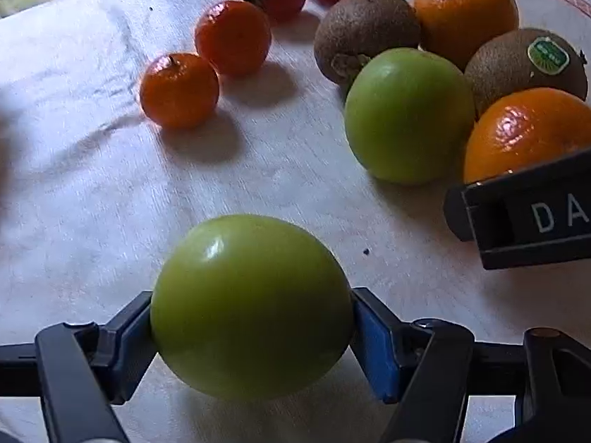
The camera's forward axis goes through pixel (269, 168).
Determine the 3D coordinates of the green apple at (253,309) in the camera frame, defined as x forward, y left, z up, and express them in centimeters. 11.6, 0.0, -2.8
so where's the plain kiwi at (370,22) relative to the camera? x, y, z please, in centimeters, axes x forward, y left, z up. 23.0, -5.3, 7.3
